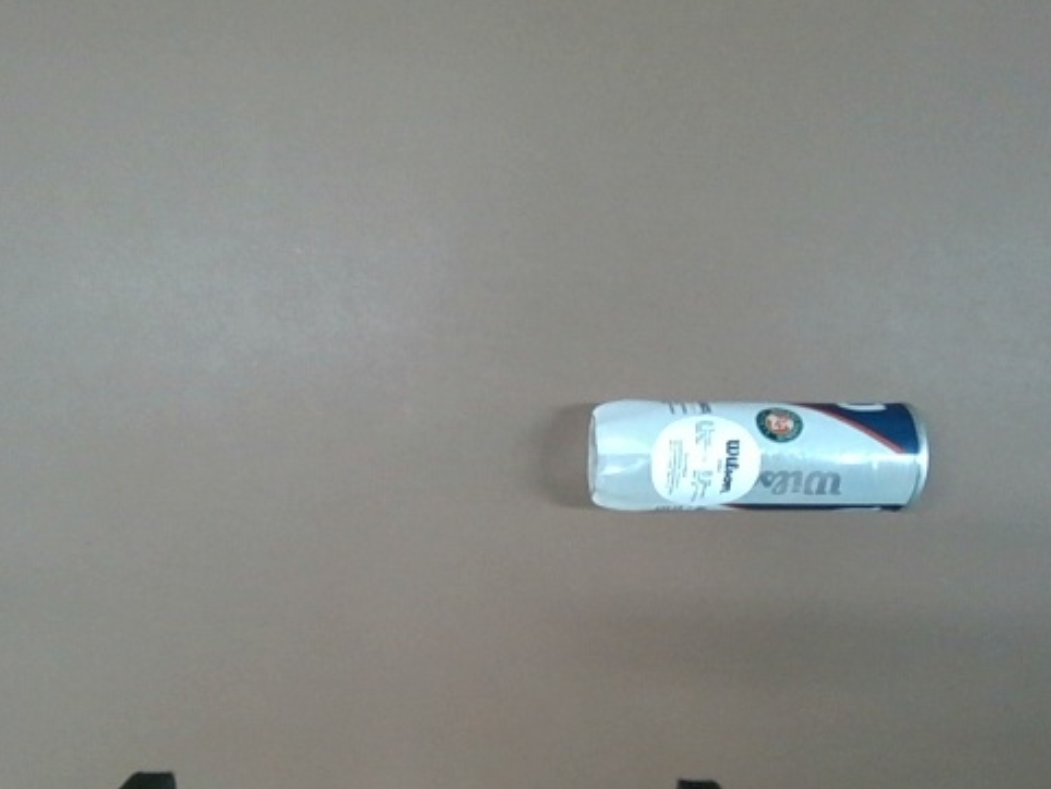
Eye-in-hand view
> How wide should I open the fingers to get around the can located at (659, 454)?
6.8cm
